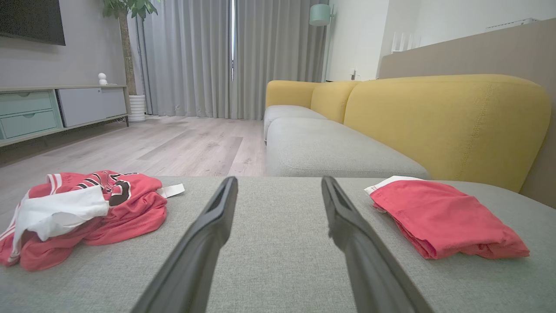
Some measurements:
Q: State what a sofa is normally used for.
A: Sitting or lounging
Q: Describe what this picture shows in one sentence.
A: Two gripper fingers reach over a grey cushioned surface with a crumpled red and white garment on the left and a folded red cloth on the right, in a room with a yellow and grey sofa.
Q: From where this photo was taken, how far away is pixel (202, 143)? Use a full sentence.
A: The distance from the camera to pixel (202, 143) comes out to 2.14m.
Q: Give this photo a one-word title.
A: Lounge
Q: Depth of pixel (192, 39) from the viewer? Use a full sentence.
A: From the viewpoint of this photo, pixel (192, 39) is 3.26m away.
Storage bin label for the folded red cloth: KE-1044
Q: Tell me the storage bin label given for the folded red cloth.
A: KE-1044
Q: What's the distance from my viewpoint to the TV cabinet at (57, 109)? Use a full sentence.
A: The depth of the TV cabinet at (57, 109) is 1.64m.
Q: What's the range from the camera to the garment at (87, 212)? Use a full sentence.
A: The garment at (87, 212) sits 0.25m from the camera.
